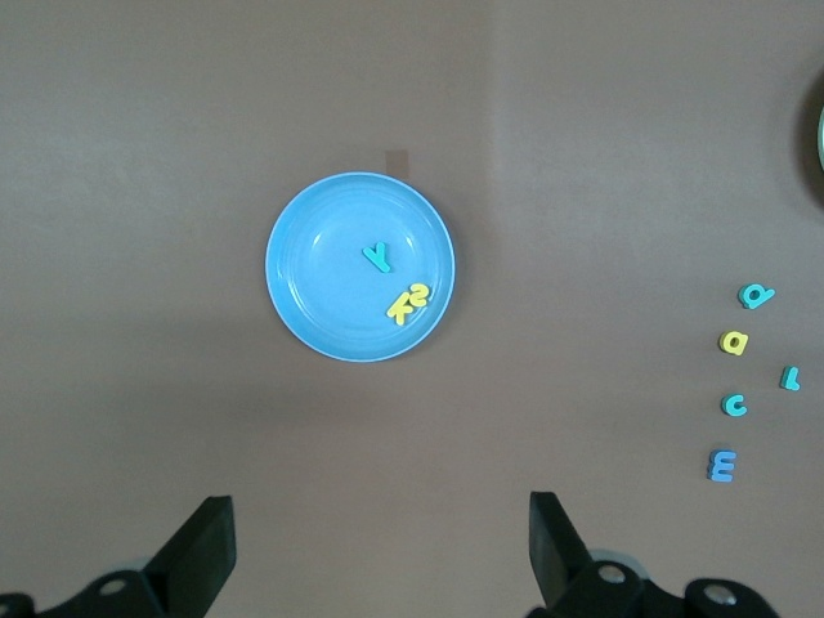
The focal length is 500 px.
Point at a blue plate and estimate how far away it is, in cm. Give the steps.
Location: (319, 286)
Endpoints: (292, 198), (428, 334)
Span in the image = √((428 − 292)² + (334 − 198)²) = 192 px
Physical span ≈ 19.9 cm
Depth = focal length × physical span / span in the image = 500 × 19.9 / 192 = 51.8 cm
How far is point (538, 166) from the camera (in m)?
0.530
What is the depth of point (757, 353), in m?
0.555
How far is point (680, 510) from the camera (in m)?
0.581
